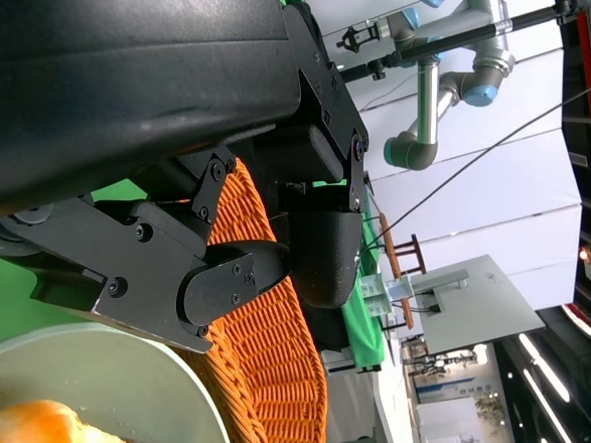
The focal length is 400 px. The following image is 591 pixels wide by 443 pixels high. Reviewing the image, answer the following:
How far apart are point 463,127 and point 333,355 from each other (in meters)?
1.350

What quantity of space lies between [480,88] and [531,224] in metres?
0.804

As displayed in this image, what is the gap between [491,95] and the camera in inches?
56.84

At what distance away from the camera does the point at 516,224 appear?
1.872m

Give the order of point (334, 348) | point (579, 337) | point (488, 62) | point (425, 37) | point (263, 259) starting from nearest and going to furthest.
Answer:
point (263, 259)
point (334, 348)
point (425, 37)
point (488, 62)
point (579, 337)

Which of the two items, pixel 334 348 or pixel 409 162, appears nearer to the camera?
pixel 334 348

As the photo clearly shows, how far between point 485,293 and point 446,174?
2.489 feet

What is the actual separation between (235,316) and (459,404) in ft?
17.710

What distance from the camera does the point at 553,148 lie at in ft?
5.911

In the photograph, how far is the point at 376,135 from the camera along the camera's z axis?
1.854 metres

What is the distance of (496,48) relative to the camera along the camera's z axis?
1.413 m

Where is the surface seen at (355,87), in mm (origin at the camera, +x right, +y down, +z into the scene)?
(272, -604, 1771)

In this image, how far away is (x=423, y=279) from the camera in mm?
1489

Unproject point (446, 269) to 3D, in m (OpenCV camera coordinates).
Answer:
(0.584, 0.185, 1.510)

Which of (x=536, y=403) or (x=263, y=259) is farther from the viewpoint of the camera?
(x=536, y=403)

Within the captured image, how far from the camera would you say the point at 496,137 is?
5.973 feet

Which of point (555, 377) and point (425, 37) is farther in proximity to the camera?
point (555, 377)

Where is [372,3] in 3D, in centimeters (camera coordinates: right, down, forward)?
(32.2, -91.6, 164.3)

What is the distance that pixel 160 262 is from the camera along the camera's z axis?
9.1 cm

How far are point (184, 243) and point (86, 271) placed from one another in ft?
0.086

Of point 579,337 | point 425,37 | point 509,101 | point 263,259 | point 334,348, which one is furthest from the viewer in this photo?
point 579,337

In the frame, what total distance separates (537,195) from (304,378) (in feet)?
6.003

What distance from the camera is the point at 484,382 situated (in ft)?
15.777
